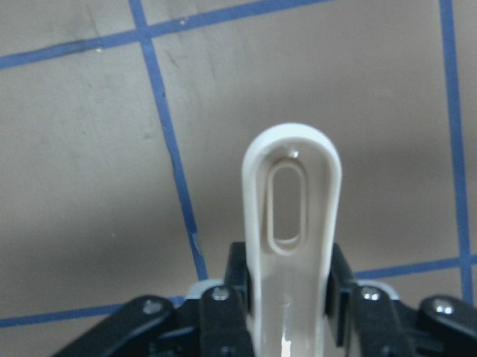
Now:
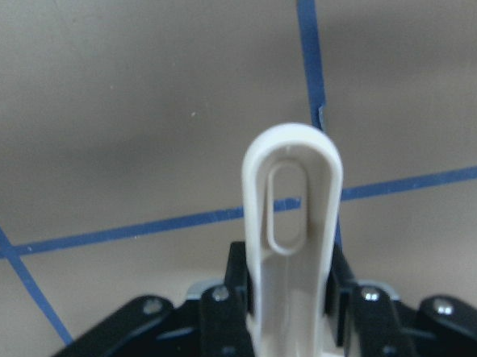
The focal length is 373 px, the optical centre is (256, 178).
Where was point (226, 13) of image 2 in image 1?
[135, 184]
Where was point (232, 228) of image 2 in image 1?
hidden
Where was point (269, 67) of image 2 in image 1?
[163, 217]
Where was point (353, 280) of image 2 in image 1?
on the gripper
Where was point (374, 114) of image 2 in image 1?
hidden
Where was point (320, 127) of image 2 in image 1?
[199, 257]
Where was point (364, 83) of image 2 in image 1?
[225, 229]
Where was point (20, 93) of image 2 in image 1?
[4, 226]
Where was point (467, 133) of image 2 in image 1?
hidden
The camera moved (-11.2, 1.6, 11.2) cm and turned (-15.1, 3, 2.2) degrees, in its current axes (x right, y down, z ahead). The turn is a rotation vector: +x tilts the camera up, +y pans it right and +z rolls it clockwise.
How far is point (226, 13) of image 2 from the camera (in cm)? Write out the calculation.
Same point in image 1: (135, 184)
Lens distortion: small
Corrected for the turn = (135, 184) rotated by (15.1, -3, -2.2) degrees = (107, 88)
Disparity in x = 107 − 226 = -119 px
Pixels from centre = 107 − 256 = -149 px
Depth = (focal length × move right − pixels from centre × move ahead) / disparity = (373 × (-11.2) − (-149) × 11.2) / (-119) = (-4177.6 − (-1668.8)) / (-119) = -2508.8 / (-119) = 21.1 cm
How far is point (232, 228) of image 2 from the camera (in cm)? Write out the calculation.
Same point in image 1: hidden, so can't triangulate
Estimated depth ≈ 27.5 cm
